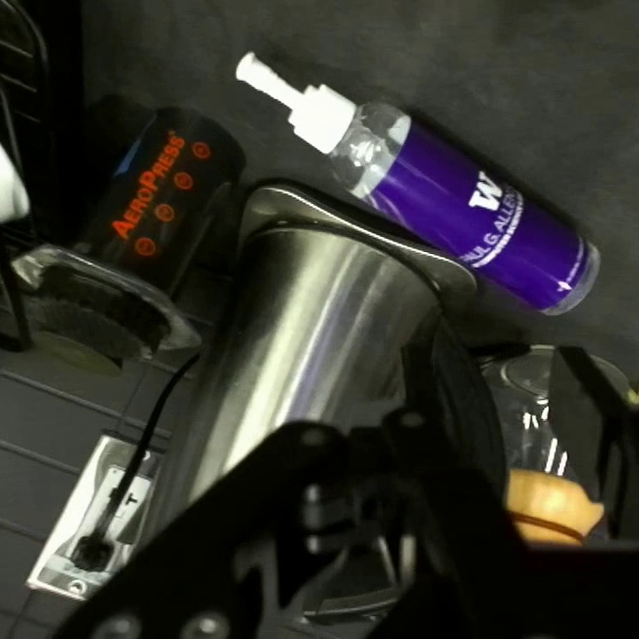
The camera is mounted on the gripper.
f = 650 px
[request] Jaw opening for the bottle? Report lengths in centimeters. Digits only.
[reply] 4.5
[request] Say the depth of the bottle. Report lengths in centimeters. Digits only.
[reply] 30.2
[request] Longest side of the bottle — how long? Report lengths in centimeters. Digits only.
[reply] 21.5
